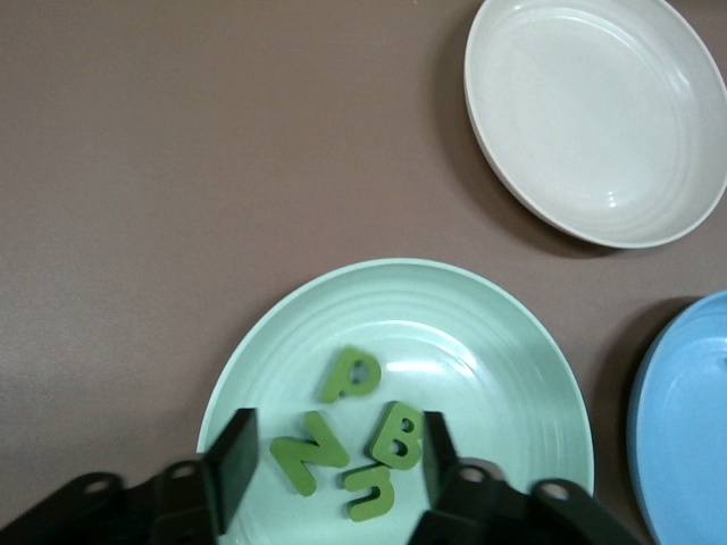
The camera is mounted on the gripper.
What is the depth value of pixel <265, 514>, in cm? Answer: 21
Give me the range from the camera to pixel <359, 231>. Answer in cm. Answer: 25
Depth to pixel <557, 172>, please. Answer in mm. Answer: 285
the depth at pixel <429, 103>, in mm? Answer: 278
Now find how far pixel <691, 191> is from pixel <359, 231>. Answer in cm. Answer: 23
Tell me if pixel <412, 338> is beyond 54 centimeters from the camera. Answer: no
